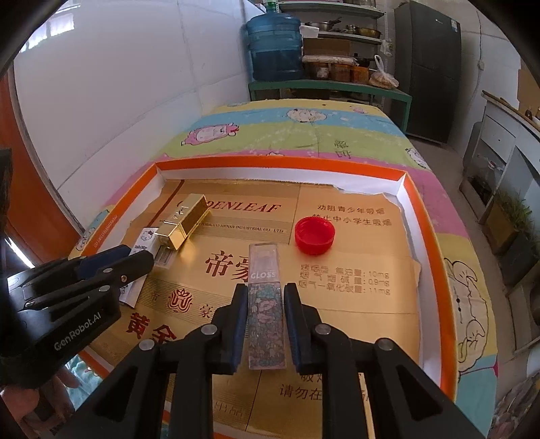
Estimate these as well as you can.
Input: which is deeper the gloss tube seen at column 265, row 304 or the surface at column 312, row 111
Return JSON.
Output: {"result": "surface at column 312, row 111"}
Input: which is deeper the surface at column 139, row 190 or the orange tray seen at column 435, row 257
Return JSON.
Output: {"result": "surface at column 139, row 190"}
Input: which is deeper the surface at column 201, row 192 or the red cap seen at column 315, row 235
Return JSON.
Output: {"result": "surface at column 201, row 192"}
Input: which is deeper the surface at column 399, row 155 or the surface at column 268, row 263
Return JSON.
Output: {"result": "surface at column 399, row 155"}
Input: which is deeper the surface at column 168, row 117 or the surface at column 254, row 389
Return JSON.
Output: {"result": "surface at column 168, row 117"}
Input: How far is the gloss tube seen at column 265, row 304 away from the orange tray seen at column 435, row 257? Use inches. Return JSON.
Output: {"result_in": 4.8}
Input: How far from the red cap seen at column 315, row 235 is the surface at column 139, row 190? Use inches. Return JSON.
Output: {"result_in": 8.1}
